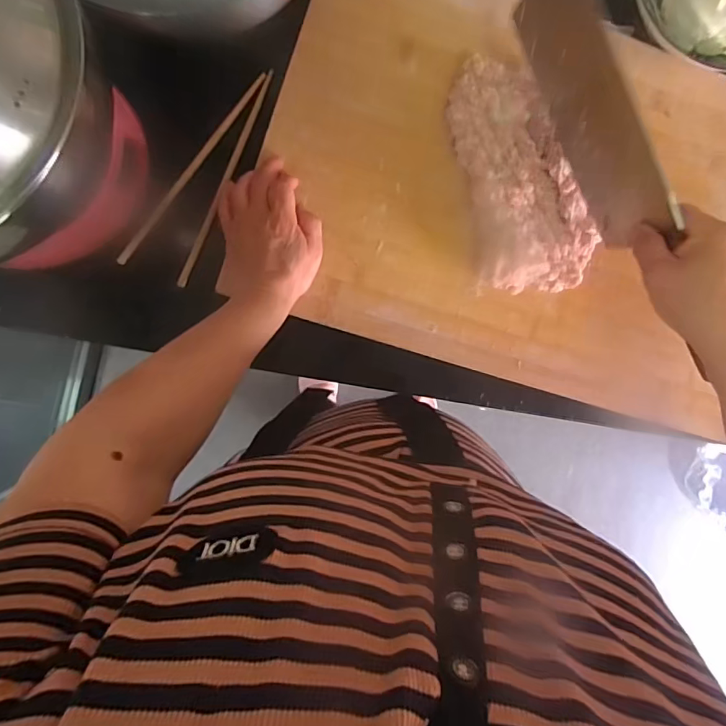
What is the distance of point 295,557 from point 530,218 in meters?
0.38

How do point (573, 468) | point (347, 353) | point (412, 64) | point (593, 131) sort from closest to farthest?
point (593, 131) < point (412, 64) < point (347, 353) < point (573, 468)

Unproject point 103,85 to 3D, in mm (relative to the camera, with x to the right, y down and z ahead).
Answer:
(-180, -200, 346)

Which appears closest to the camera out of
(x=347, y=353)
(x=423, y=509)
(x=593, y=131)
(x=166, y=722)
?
(x=166, y=722)

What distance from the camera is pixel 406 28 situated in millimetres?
451

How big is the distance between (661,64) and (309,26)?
1.238ft

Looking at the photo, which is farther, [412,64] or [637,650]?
[412,64]

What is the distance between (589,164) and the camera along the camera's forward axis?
1.149 ft

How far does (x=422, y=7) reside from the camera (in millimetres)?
447

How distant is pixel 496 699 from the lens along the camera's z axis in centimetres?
18.4

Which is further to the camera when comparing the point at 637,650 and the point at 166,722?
the point at 637,650

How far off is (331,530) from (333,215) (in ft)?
1.05

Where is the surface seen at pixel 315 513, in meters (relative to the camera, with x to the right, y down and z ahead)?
(-0.020, 0.070, 0.250)

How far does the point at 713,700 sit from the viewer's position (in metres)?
0.22

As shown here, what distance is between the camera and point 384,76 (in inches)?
18.04

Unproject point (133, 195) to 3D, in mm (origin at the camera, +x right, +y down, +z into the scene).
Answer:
(-211, -163, 469)

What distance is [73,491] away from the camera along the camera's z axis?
0.28 meters

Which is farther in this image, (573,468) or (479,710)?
(573,468)

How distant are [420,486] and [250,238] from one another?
0.888 feet

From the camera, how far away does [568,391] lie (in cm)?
49.1

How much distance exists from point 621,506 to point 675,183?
1008 mm

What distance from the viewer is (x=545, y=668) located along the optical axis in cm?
20.1

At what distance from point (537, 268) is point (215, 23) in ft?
1.20
